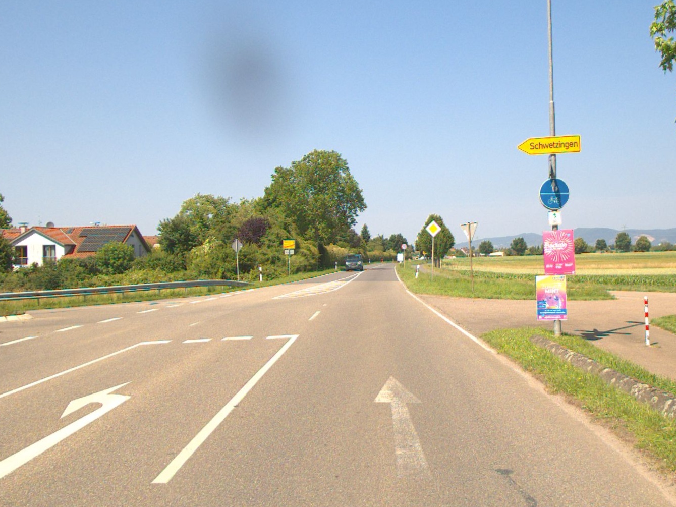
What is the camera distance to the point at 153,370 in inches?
460

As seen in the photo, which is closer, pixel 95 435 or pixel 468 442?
pixel 468 442

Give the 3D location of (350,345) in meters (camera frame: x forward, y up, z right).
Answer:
(13.94, -1.50, 0.23)

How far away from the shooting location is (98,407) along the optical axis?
8.47 metres

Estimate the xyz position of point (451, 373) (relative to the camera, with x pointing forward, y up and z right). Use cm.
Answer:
(1034, -146, 144)

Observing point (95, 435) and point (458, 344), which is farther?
point (458, 344)

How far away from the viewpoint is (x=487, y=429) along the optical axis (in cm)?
708

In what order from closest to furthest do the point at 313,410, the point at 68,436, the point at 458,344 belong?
the point at 68,436 < the point at 313,410 < the point at 458,344

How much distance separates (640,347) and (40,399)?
10.9m

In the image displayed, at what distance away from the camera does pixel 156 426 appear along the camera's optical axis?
7.51 m

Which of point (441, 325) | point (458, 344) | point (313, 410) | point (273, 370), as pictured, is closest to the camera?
point (313, 410)

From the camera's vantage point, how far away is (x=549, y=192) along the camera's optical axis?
52.1 feet

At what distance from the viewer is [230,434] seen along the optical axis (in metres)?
7.10

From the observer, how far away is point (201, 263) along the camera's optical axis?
245 feet

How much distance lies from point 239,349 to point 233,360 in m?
1.34

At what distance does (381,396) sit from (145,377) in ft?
12.3

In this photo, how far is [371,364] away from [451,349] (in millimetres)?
2052

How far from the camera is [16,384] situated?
11.0 meters

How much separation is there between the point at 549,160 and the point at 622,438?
9841mm

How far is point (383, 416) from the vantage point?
301 inches

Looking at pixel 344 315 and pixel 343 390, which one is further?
pixel 344 315

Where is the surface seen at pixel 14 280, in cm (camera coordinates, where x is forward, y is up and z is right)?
(8194, -246, -3150)

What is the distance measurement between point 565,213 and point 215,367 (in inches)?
308
